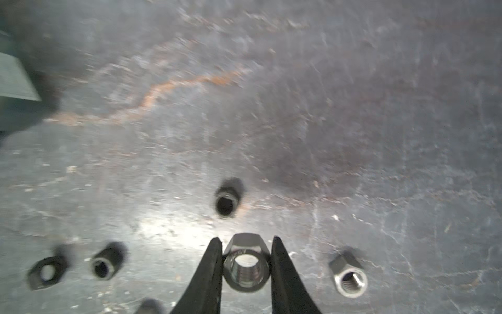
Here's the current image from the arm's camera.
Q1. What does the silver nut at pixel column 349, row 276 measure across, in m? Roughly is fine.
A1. 0.02

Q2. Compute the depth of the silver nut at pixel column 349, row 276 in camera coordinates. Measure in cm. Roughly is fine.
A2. 14

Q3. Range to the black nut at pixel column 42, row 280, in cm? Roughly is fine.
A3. 15

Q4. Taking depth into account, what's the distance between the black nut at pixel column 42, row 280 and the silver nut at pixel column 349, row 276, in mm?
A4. 253

